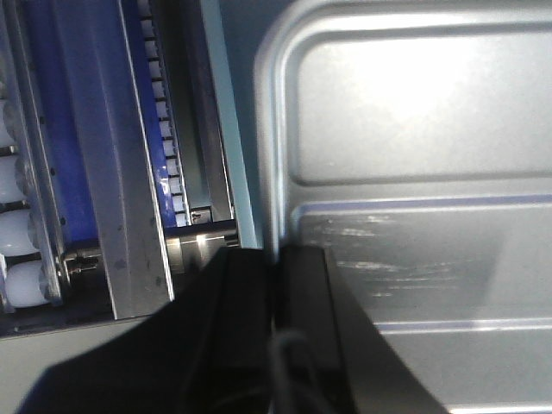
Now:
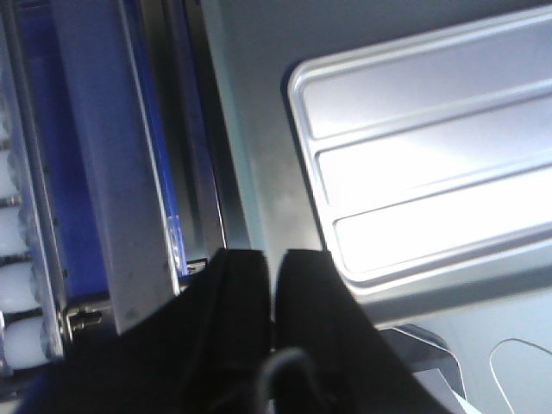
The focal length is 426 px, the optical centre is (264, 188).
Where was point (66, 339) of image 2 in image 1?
[64, 281]
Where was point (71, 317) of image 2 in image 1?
[68, 262]
